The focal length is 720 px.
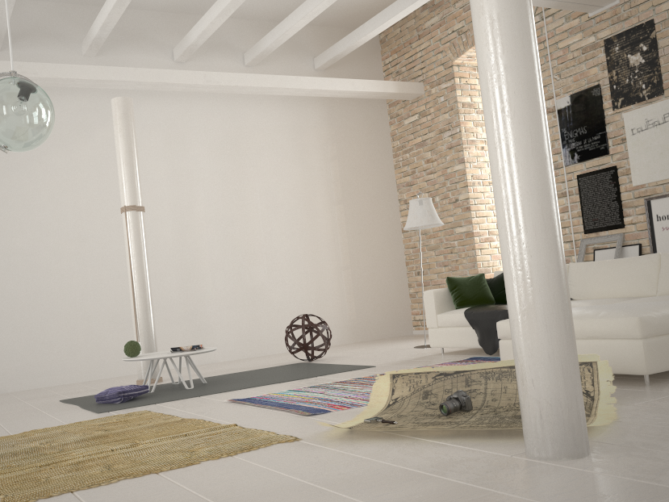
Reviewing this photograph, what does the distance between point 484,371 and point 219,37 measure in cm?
726

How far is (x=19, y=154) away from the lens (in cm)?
843

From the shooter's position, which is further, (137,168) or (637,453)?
(137,168)

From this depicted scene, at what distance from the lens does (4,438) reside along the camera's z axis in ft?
15.1

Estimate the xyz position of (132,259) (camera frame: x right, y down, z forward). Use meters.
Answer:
(-2.15, 0.09, 7.53)

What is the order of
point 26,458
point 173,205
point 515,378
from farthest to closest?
1. point 173,205
2. point 515,378
3. point 26,458

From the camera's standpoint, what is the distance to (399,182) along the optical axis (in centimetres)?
1129

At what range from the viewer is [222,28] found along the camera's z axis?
1007cm

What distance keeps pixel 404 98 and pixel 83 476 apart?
335 inches

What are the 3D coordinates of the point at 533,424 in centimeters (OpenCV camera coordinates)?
(77, 68, 288)

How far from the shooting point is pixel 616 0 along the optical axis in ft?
26.1

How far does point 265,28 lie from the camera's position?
1044cm

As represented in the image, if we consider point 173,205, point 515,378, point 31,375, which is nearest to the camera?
point 515,378

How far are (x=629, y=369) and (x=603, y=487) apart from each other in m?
2.12

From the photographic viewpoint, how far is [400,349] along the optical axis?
8714mm

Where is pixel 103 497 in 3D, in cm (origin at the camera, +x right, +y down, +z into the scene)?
(-94, 101, 285)

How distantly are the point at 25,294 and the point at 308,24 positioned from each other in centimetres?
570

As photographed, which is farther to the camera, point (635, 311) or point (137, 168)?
point (137, 168)

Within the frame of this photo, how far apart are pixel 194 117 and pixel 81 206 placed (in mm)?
2010

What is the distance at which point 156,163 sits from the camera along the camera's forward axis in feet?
30.6

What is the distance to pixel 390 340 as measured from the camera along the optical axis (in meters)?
10.4

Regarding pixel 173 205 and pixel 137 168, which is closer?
pixel 137 168

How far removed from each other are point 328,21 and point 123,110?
429 cm
